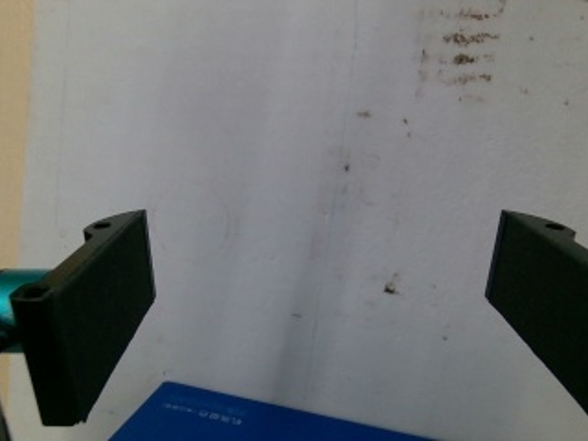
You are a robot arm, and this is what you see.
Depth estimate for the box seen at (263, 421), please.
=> Approx. 23.2 centimetres.
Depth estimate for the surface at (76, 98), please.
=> Approx. 25.1 centimetres.
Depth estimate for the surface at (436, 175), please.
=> Approx. 22.8 centimetres.
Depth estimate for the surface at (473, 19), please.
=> Approx. 21.9 centimetres.
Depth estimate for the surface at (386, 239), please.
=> Approx. 23.4 centimetres.
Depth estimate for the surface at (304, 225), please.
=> Approx. 23.9 centimetres.
